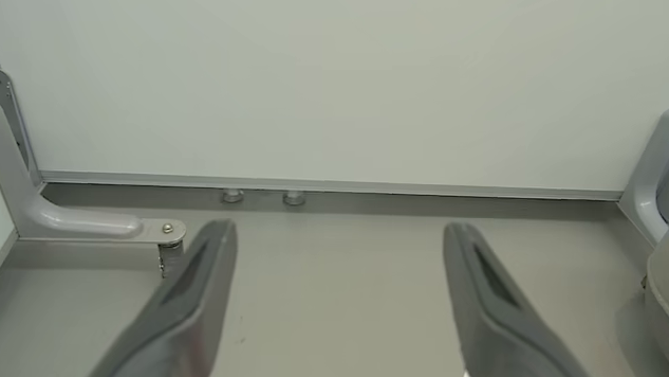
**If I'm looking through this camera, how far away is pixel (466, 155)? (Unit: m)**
0.798m

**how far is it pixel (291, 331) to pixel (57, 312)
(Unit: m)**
0.303m

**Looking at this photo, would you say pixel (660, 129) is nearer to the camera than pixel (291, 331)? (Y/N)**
N

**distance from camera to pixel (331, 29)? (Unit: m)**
0.669m

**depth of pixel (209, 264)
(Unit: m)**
0.089m

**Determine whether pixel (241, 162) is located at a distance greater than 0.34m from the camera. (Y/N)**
Y

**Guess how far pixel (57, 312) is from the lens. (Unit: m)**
0.646m

